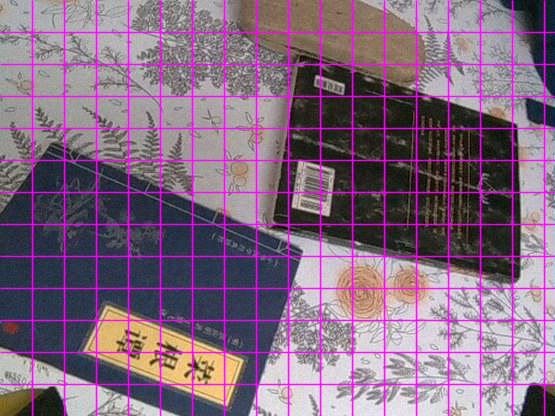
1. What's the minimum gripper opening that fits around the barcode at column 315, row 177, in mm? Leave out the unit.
28
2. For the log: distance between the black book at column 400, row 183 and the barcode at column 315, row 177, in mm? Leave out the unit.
71
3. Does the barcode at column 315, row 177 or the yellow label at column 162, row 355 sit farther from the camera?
barcode
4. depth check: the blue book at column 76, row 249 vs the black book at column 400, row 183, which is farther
black book
